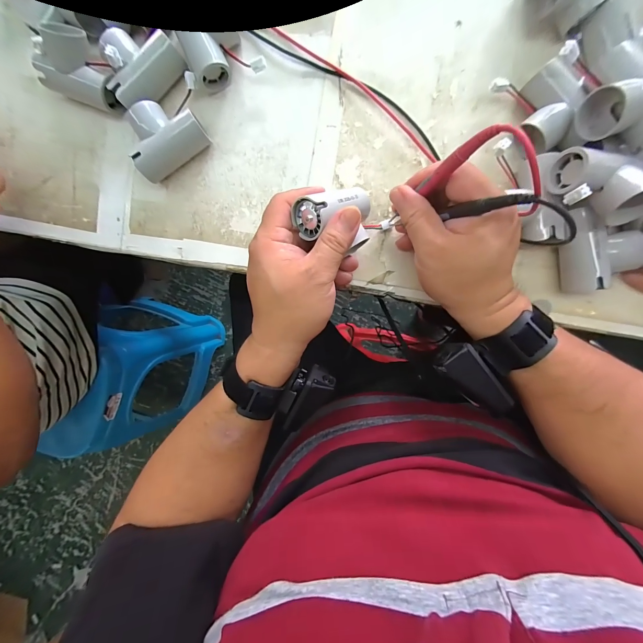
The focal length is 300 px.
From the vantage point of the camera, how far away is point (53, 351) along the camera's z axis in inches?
20.42

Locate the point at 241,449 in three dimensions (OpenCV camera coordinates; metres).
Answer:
(-0.071, 0.114, 0.263)

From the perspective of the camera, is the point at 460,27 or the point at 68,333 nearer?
the point at 460,27

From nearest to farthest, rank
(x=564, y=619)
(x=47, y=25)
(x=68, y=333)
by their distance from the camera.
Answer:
1. (x=564, y=619)
2. (x=47, y=25)
3. (x=68, y=333)

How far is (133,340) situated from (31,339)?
0.226m

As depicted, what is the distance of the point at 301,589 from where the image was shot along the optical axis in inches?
6.58

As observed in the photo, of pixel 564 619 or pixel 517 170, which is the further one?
pixel 517 170

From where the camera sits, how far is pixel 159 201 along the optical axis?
316 mm

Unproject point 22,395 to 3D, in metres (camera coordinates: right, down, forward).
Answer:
(-0.342, 0.085, 0.337)

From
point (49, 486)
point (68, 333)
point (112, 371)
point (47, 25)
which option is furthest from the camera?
point (49, 486)

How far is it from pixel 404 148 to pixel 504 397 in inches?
9.81

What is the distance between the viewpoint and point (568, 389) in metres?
0.222

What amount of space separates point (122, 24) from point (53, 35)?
0.060 metres

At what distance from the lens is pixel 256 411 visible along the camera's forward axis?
0.838 ft

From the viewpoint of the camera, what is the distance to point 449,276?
22.9cm

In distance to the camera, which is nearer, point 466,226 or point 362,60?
point 466,226

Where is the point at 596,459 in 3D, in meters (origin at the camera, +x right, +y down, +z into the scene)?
(0.208, 0.104, 0.223)

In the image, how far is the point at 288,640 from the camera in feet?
0.477

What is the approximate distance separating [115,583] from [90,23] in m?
0.496

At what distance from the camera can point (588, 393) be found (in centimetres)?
22.0

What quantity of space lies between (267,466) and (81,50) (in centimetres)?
46.6

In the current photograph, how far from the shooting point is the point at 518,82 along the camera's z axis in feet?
0.896

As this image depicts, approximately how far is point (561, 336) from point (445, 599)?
198 mm
